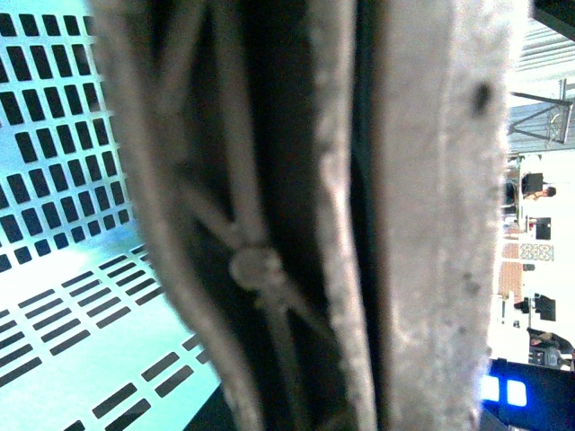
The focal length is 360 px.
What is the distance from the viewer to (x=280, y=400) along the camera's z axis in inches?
2.39

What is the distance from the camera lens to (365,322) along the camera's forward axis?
5.5 cm

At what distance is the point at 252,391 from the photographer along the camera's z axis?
0.06 m

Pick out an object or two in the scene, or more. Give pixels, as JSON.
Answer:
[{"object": "brown lattice handle", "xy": [252, 260]}, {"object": "slotted floor", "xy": [63, 180]}]

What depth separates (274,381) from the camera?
2.54 inches

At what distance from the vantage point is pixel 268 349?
2.39 inches

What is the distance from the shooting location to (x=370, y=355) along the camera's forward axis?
0.183ft

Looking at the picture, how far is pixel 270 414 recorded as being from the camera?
5.9 cm
